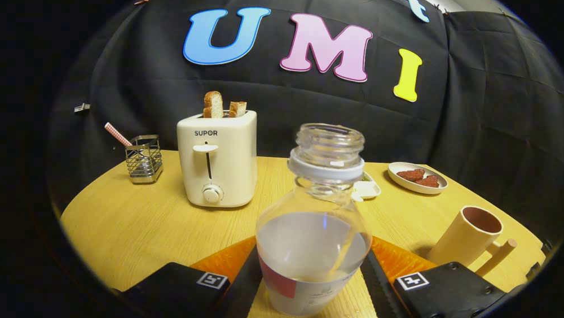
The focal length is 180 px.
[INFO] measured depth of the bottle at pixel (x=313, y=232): 84 mm
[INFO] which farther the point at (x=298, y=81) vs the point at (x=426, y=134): the point at (x=426, y=134)
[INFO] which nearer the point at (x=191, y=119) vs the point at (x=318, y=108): the point at (x=191, y=119)
